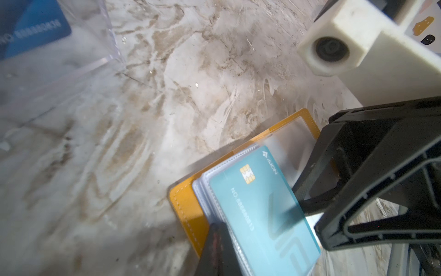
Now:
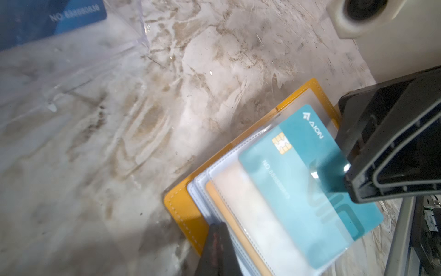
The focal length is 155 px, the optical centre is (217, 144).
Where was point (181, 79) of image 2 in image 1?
[163, 96]
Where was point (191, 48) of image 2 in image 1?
[174, 59]
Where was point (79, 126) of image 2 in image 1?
[39, 164]
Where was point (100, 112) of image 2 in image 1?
[66, 145]
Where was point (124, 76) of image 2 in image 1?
[95, 98]
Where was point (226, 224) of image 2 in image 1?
moved
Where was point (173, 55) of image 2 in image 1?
[154, 69]
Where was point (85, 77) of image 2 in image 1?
[47, 105]
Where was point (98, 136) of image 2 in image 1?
[64, 173]
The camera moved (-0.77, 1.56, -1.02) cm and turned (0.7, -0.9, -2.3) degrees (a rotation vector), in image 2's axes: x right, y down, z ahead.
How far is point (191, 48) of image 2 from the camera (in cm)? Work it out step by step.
Match in image 1: (174, 59)
Lens distortion: small, but non-square pixels can throw off triangulation
Estimated depth ≈ 14.1 cm
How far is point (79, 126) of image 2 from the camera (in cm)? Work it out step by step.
Match in image 1: (39, 164)
Lens distortion: small
Corrected for the turn = (39, 164) rotated by (-0.7, 0.9, 2.3) degrees = (44, 159)
Parallax in x = 44 - 79 = -35 px
Pixels from centre = 44 - 217 = -173 px
Depth = (focal length * move right - pixels from centre * move ahead) / parallax = (155 * (-0.77) - (-173) * (-1.02)) / (-35) = (-119.35 - 176.46) / (-35) = -295.81 / (-35) = 8.5 cm
